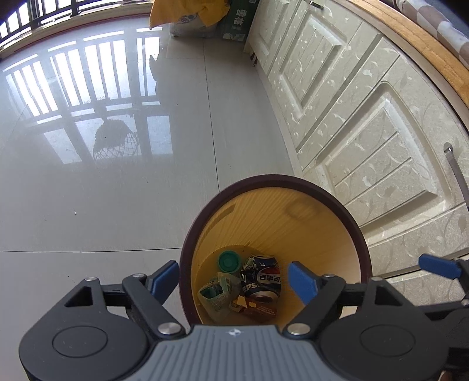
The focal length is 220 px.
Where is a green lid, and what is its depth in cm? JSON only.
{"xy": [229, 261], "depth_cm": 46.9}
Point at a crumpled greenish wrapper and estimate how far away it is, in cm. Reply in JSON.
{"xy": [217, 296], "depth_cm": 38.4}
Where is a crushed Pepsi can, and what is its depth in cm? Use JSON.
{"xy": [260, 278], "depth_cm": 45.1}
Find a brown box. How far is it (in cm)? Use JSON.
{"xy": [260, 309], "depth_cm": 40.8}
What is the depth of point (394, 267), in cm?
26.9
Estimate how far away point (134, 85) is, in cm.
63.5
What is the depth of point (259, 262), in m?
0.447
